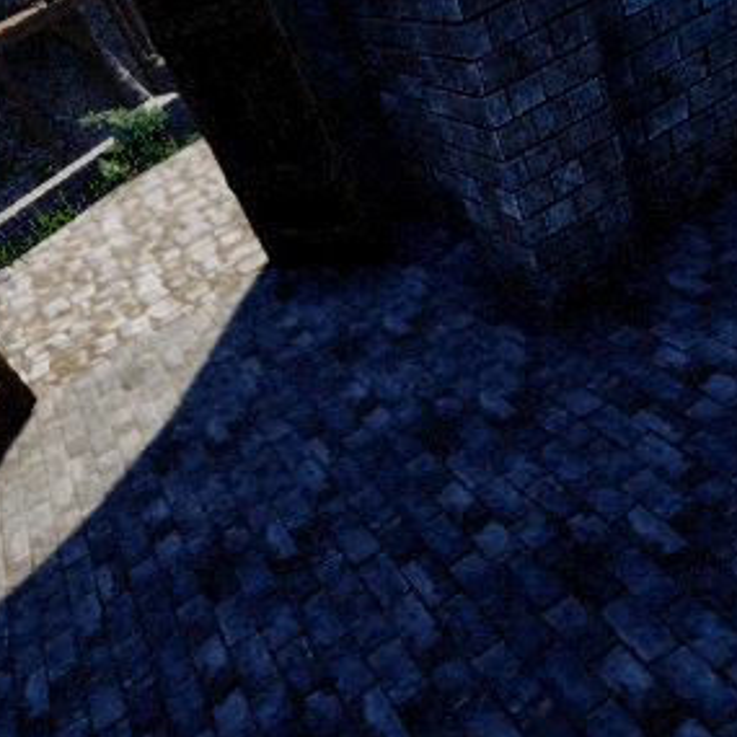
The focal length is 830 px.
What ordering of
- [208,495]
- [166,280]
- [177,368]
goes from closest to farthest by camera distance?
[208,495] → [177,368] → [166,280]

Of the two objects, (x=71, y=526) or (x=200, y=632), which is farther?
(x=71, y=526)

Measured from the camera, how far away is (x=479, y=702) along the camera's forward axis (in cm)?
330

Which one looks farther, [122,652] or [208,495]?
[208,495]

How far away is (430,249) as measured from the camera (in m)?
7.08

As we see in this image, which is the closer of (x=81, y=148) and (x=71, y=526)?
(x=71, y=526)

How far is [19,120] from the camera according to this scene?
92.9ft

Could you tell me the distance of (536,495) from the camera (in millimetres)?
4179

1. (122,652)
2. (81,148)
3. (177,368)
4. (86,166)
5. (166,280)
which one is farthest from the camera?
(81,148)

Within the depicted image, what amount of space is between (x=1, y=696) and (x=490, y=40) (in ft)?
14.5

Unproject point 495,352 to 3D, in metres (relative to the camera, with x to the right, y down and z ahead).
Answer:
(0.85, -0.08, 5.42)

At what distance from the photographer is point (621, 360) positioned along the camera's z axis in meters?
4.82

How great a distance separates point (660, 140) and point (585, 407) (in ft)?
6.96

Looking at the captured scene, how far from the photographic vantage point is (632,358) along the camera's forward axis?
15.7ft

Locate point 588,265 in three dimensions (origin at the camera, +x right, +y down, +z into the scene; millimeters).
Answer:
(1442, -646, 5349)

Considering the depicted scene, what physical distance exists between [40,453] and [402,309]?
306 centimetres

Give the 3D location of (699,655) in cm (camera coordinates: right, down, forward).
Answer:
(132, 115, 306)

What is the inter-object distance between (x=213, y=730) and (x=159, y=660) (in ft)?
2.19

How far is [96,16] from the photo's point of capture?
36.1 meters

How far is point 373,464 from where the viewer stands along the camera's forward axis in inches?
195

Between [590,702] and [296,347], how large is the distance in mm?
4034

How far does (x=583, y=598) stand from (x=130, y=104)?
31177mm

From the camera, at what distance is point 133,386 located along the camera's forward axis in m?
7.14
